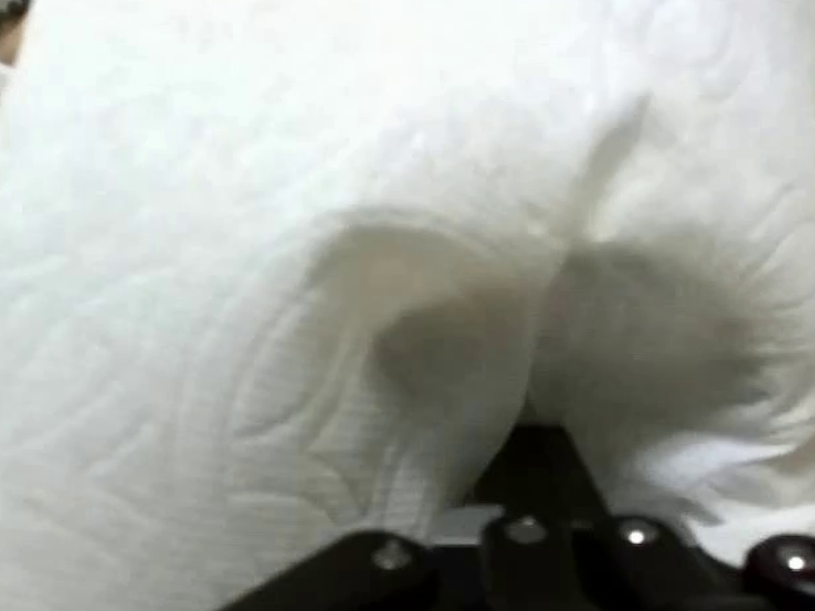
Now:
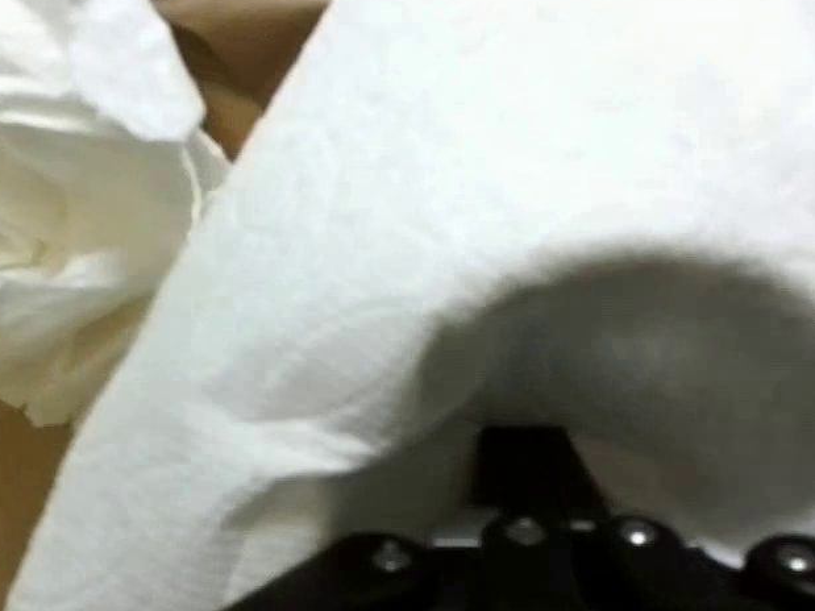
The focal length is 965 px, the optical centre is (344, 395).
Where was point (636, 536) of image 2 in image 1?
on the gripper
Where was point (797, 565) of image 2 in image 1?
on the gripper
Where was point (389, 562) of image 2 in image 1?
on the gripper
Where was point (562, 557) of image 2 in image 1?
on the gripper
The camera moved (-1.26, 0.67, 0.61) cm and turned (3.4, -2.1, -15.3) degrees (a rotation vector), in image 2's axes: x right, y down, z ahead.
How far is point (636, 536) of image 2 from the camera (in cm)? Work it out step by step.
In image 1: it moves with the camera, so can't triangulate
Depth by eye ~ 12.6 cm
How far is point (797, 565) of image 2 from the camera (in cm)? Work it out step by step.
In image 1: it moves with the camera, so can't triangulate
Depth by eye ~ 11.8 cm
